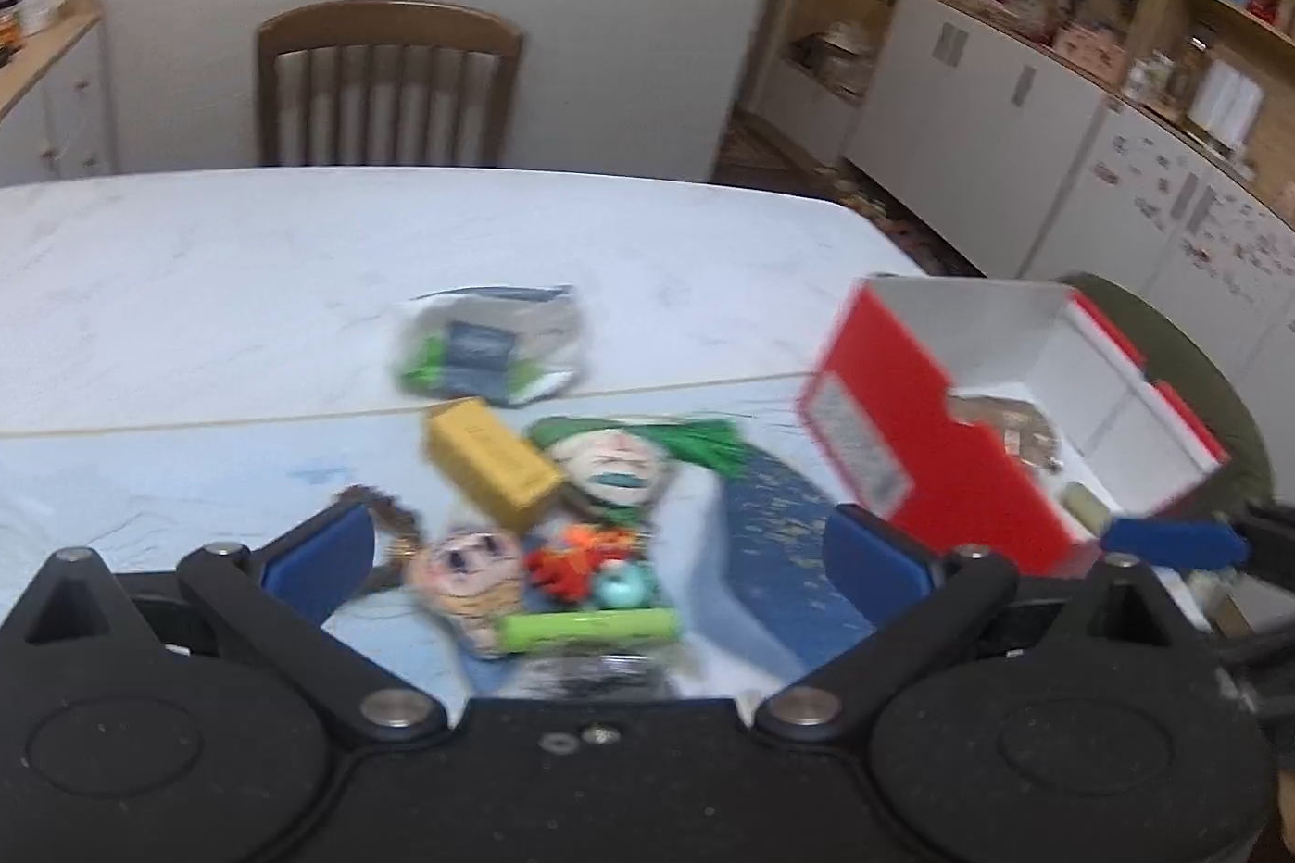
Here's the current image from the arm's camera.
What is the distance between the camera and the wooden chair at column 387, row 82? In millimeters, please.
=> Maybe 1086mm.
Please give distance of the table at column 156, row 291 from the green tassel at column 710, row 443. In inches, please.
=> ~15.3in
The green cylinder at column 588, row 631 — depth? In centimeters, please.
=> Its depth is about 28.4cm.
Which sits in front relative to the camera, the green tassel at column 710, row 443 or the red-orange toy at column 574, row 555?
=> The red-orange toy.
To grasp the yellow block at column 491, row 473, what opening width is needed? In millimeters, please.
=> About 38mm across.
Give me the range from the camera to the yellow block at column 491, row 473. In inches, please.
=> Roughly 12.7in.
